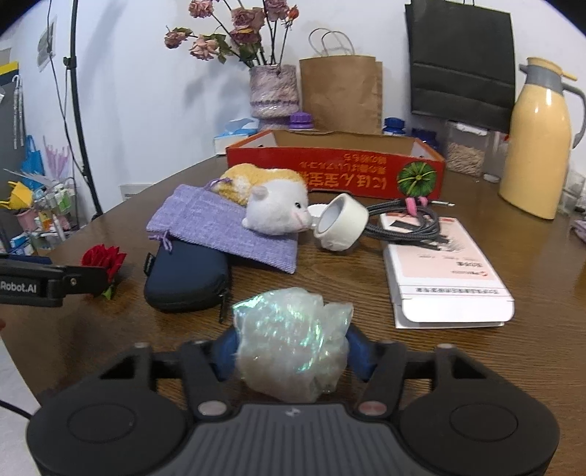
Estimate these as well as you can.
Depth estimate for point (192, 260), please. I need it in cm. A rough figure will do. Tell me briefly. The camera sees point (192, 260) at a depth of 21 centimeters.
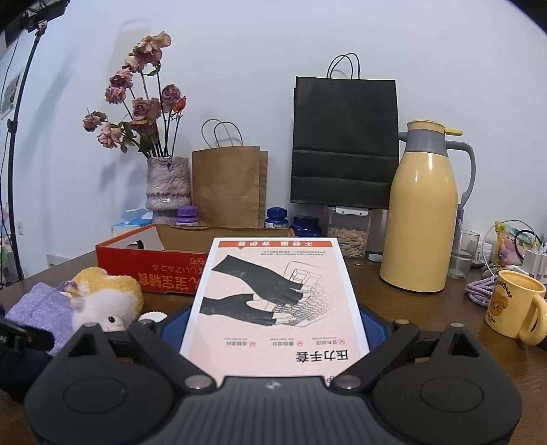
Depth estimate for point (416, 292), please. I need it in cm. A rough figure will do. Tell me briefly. The camera sees point (416, 292) at a depth of 40 centimeters.
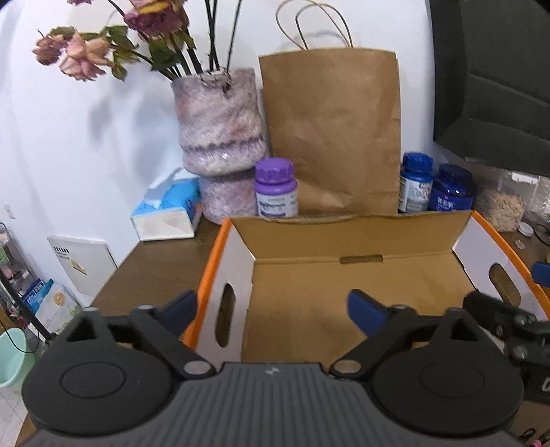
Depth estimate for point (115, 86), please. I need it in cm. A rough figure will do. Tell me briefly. The camera sees point (115, 86) at a depth of 41 centimeters.
